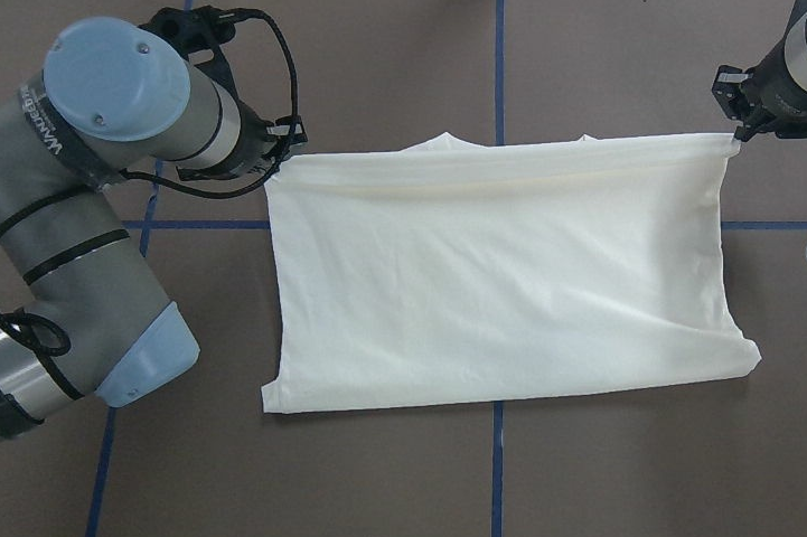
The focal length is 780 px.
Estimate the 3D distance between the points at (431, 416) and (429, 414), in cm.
0.3
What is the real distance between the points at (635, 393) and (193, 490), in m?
0.46
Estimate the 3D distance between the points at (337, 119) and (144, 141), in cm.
43.0
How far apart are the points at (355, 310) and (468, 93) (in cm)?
32.2
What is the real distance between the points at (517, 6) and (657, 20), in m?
0.18
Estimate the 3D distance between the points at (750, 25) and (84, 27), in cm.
79.2
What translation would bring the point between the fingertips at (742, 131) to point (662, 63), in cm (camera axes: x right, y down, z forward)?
-6.1, -11.9, 13.9
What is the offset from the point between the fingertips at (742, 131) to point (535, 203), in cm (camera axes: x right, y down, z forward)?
-22.2, 7.3, 2.3
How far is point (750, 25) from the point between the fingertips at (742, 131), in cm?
24.9
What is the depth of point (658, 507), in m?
0.79
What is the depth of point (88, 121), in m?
0.49
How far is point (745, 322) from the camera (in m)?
0.85
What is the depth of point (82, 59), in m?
0.49
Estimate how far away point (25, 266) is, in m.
0.53
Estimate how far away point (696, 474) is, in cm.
80.0
